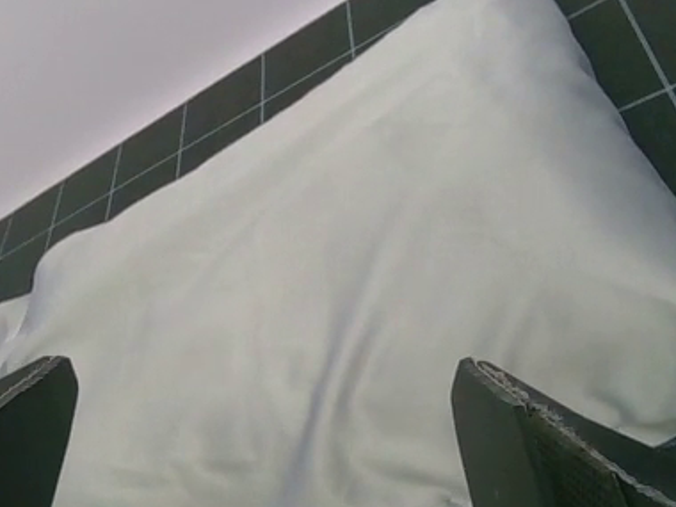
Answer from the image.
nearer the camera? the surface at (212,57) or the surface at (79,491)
the surface at (79,491)
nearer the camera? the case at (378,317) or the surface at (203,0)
the case at (378,317)
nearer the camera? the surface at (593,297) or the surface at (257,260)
the surface at (593,297)
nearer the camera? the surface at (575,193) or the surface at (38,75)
the surface at (575,193)
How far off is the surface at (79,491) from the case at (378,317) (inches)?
9.2 in
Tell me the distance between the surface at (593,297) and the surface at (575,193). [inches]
2.1 in
